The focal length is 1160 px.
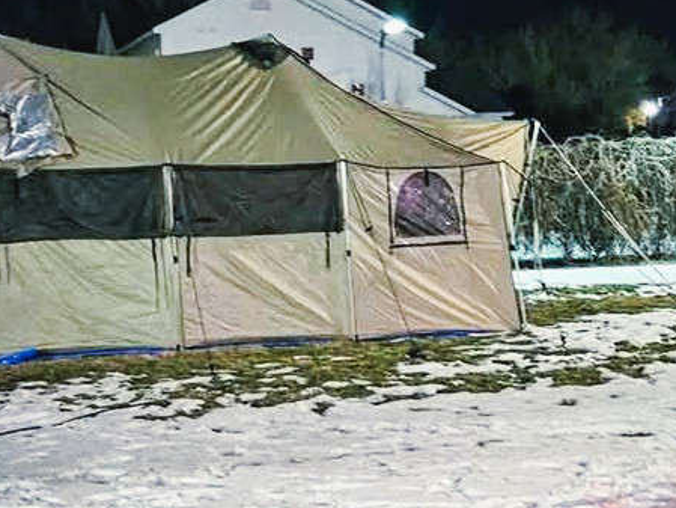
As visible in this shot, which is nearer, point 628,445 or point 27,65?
point 628,445

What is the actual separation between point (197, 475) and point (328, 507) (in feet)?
3.34

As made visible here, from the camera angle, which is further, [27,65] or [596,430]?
[27,65]

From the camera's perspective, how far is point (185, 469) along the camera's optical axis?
682cm

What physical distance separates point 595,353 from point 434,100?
82.6 ft

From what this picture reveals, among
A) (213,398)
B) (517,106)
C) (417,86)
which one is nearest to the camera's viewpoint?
(213,398)

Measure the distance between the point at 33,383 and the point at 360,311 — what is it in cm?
330

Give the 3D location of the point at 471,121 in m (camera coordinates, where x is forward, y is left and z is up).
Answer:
(13.34, -1.55, 1.53)

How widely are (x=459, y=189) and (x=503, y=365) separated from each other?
240 centimetres

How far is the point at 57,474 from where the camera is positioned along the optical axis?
6.81 meters

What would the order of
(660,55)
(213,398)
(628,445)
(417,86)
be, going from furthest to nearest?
(660,55) > (417,86) > (213,398) > (628,445)

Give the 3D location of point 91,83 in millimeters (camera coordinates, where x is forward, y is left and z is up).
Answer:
(11845, 2499, 1726)

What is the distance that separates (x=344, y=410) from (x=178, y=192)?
141 inches

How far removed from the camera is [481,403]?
8.57 m

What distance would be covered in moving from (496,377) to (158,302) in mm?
3419

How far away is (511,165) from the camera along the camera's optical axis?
41.7 feet

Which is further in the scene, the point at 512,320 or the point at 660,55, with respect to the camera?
the point at 660,55

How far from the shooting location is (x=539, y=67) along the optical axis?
4513 cm

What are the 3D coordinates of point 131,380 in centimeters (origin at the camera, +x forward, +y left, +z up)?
(978, 172, -105)

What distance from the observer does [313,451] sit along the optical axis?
7203 mm

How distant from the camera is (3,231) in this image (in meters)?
10.8

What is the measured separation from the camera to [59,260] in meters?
11.0

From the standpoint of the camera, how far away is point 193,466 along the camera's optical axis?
6.89m
